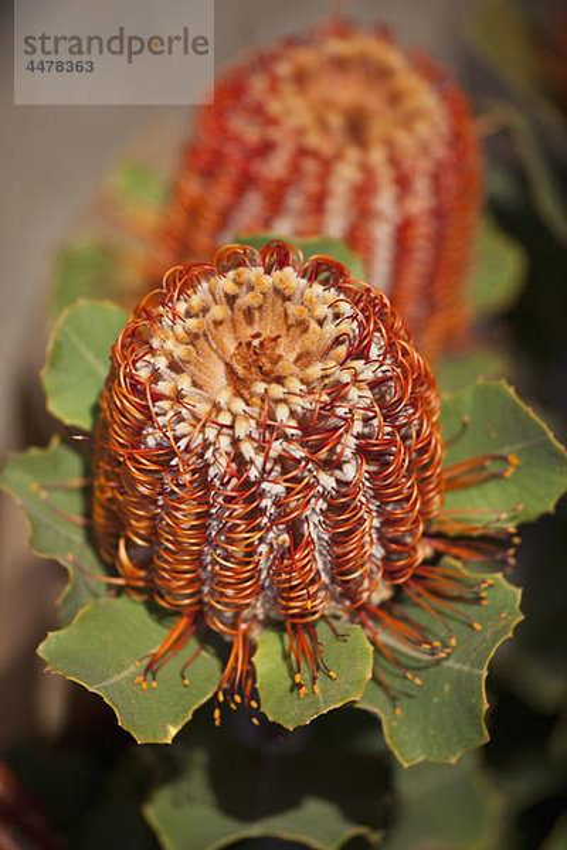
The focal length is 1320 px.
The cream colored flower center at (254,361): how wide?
Somewhere near 2 inches.
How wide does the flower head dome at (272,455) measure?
About 3 inches, judging by the image.
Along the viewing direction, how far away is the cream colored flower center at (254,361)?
It's roughly 11 inches from the lens.
